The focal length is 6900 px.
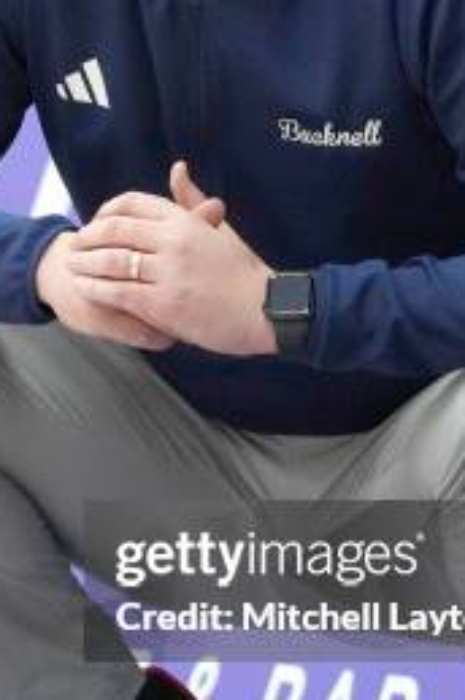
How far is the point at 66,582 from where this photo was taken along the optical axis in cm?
770

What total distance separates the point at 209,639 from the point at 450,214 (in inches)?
41.8

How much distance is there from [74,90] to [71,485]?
44 cm

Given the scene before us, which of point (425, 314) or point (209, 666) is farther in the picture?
point (209, 666)

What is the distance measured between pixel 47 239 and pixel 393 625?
0.68 meters

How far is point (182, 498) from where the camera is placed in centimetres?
776

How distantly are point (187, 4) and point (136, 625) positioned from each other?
937 millimetres

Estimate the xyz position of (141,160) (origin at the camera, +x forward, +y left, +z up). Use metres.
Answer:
(7.72, 0.10, 0.21)

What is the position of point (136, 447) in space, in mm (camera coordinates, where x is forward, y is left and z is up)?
(7704, 107, -109)

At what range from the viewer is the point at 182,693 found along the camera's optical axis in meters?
7.83

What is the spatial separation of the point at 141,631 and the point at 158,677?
0.47 metres

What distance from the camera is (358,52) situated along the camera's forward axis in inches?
292

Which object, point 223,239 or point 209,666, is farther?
point 209,666

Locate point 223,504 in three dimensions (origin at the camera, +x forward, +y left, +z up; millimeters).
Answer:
(7767, 11, -173)

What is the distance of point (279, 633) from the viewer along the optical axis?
27.3ft

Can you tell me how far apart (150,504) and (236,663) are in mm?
871

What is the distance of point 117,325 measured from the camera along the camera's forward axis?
722 centimetres

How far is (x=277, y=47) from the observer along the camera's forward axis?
296 inches

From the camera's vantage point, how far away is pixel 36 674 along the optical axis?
7.67 meters

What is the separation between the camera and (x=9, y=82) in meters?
7.83
